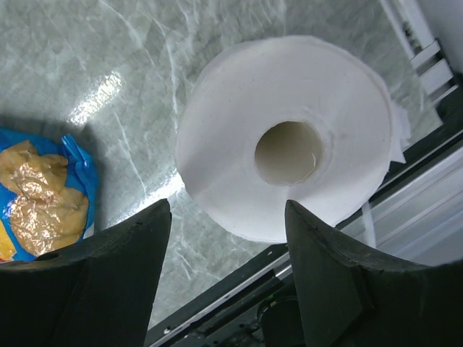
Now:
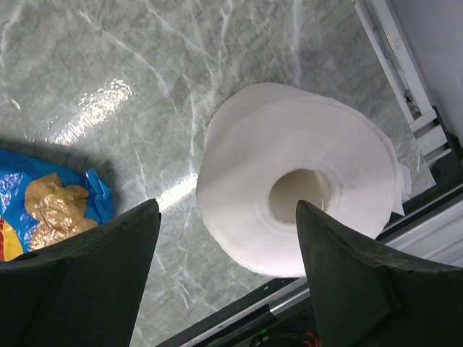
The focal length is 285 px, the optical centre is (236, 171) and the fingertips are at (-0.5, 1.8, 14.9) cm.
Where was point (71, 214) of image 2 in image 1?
[50, 183]
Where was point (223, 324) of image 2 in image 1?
[229, 294]
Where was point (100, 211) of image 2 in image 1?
[83, 180]
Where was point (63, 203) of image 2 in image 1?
[39, 172]
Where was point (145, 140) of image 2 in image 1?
[124, 100]
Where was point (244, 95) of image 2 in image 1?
[225, 39]
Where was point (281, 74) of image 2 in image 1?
[263, 10]
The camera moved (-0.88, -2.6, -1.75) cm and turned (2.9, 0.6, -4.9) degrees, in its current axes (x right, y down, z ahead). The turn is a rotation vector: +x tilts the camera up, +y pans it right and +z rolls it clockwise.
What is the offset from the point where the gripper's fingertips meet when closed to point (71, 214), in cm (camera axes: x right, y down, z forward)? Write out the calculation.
Same point in image 1: (50, 183)
Lens distortion: small
Without the rotation = (50, 183) rotated by (-2.9, -0.6, 4.9) degrees = (44, 181)
Shift in y = 181 − 214 = -33 px
Pixels from centre = 181 − 171 = 10 px
Depth = (focal length × move down − pixels from centre × move ahead) ÷ shift = (285 × (-2.6) − 10 × (-1.75)) ÷ (-33) = (-741 − (-17.5)) ÷ (-33) = -723.5 ÷ (-33) = 21.9 cm
Right of the camera = (x − centre x) × depth ÷ focal length = (71 − 236) × 21.9 ÷ 285 = -12.7 cm
Down from the camera = (y − centre y) × depth ÷ focal length = (214 − 171) × 21.9 ÷ 285 = 3.3 cm
Offset = (right, down, depth) − fingertips = (-12.7, 3.3, 21.9) − (-0.5, 1.8, 14.9) = (-12.2, 1.5, 7.0) cm
Would closing now pinch that exact spot? no
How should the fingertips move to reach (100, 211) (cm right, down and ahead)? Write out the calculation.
Same point in image 1: (83, 180)
Lens distortion: small
Without the rotation = (83, 180) rotated by (-2.9, -0.6, 4.9) degrees = (78, 181)
Shift in y = 181 − 211 = -30 px
Pixels from centre = 181 − 171 = 10 px
Depth = (focal length × move down − pixels from centre × move ahead) ÷ shift = (285 × (-2.6) − 10 × (-1.75)) ÷ (-30) = (-741 − (-17.5)) ÷ (-30) = -723.5 ÷ (-30) = 24.1 cm
Right of the camera = (x − centre x) × depth ÷ focal length = (100 − 236) × 24.1 ÷ 285 = -11.5 cm
Down from the camera = (y − centre y) × depth ÷ focal length = (211 − 171) × 24.1 ÷ 285 = 3.4 cm
Offset = (right, down, depth) − fingertips = (-11.5, 3.4, 24.1) − (-0.5, 1.8, 14.9) = (-11.0, 1.6, 9.2) cm
Would closing now pinch that exact spot? no
